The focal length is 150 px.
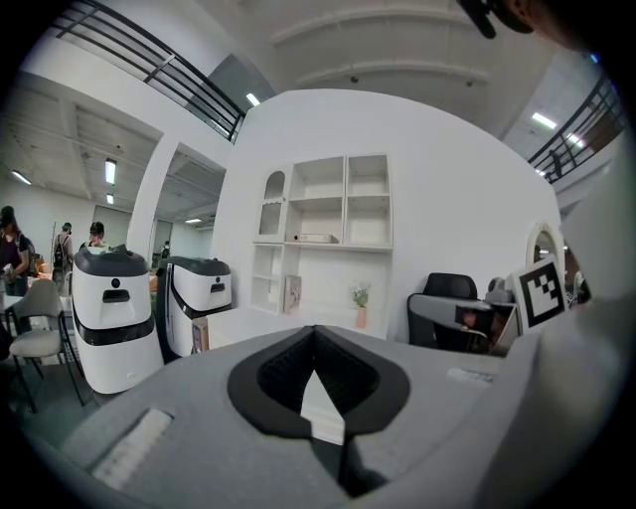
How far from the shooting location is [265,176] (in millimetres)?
1181

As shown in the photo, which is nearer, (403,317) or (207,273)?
(403,317)

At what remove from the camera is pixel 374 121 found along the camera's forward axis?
3.759 feet

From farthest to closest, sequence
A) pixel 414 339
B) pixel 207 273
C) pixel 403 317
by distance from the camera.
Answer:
pixel 207 273 → pixel 403 317 → pixel 414 339

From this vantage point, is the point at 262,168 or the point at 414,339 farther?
the point at 262,168

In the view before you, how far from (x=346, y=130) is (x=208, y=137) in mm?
1804

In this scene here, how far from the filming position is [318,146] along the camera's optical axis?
1328 millimetres

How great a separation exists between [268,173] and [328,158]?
527 mm

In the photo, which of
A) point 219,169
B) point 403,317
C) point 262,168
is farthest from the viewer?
point 219,169

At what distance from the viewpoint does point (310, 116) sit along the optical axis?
1.426 metres

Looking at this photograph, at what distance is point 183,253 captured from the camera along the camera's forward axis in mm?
5127

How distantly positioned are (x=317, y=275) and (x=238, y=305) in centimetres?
98.1

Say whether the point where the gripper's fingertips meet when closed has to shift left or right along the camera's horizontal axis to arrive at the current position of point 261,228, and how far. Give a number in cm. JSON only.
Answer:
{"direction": "left", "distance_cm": 43.4}

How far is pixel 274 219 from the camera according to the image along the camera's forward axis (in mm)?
1092

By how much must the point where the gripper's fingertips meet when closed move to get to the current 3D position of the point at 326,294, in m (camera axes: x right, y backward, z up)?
(0.071, -1.056, -0.285)

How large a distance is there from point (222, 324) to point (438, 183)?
5.867 ft

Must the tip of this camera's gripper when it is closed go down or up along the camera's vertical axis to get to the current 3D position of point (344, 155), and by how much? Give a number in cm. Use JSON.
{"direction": "up", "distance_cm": 74.6}

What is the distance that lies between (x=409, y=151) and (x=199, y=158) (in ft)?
8.203

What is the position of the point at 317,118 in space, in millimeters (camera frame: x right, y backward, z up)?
(12, -1384, 1531)

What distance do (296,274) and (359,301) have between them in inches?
22.66

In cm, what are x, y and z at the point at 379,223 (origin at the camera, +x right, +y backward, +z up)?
(47.3, -107.5, 22.1)

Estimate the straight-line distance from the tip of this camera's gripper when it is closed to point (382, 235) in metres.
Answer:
1.079

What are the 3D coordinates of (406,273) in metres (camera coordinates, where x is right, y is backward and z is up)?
(0.635, -0.957, -0.152)

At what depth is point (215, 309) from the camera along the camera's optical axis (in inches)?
45.30

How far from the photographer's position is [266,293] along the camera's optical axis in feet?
4.294

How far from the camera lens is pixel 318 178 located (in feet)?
4.188

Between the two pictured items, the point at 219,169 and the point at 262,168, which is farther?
the point at 219,169
